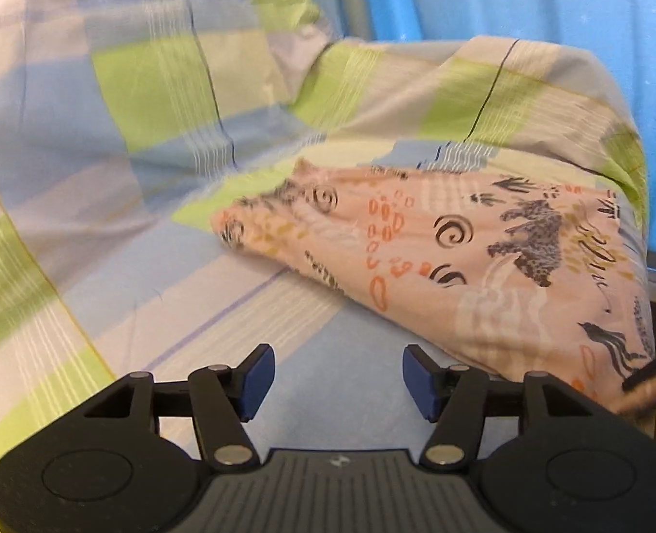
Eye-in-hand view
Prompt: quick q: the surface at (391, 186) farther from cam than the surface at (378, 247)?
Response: Yes

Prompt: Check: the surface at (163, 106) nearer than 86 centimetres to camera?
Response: Yes

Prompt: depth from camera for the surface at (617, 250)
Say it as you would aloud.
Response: Twenty-four centimetres

